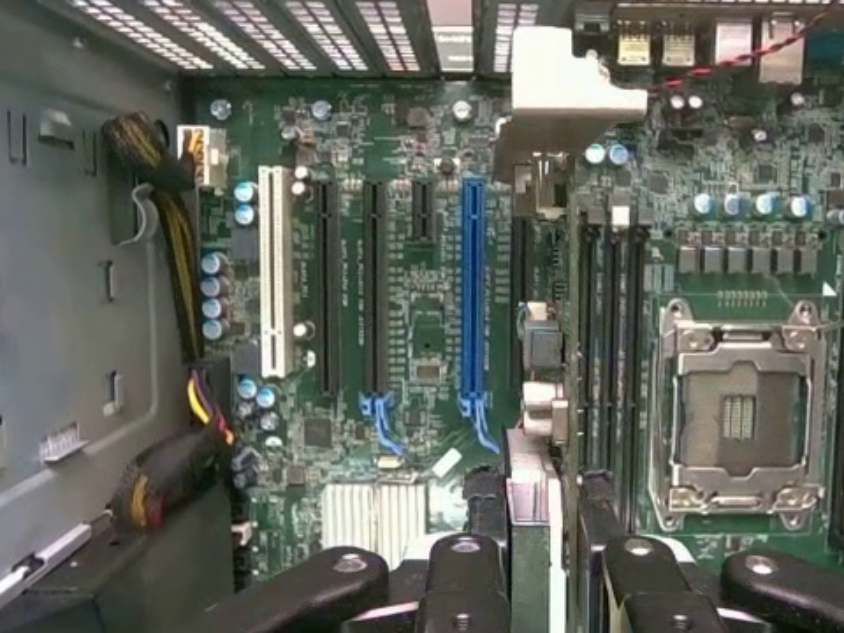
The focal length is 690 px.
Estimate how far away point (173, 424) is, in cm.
27.9
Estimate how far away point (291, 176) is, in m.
0.285
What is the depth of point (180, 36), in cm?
22.5
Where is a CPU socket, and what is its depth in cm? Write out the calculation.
Location: (735, 403)
Opposite edges: (734, 512), (739, 322)
Size in the image = √((739 − 734)² + (512 − 322)²) = 190 px
Real size ≈ 8.4 cm
Depth = focal length × real size / size in the image = 690 × 8.4 / 190 = 30.5 cm
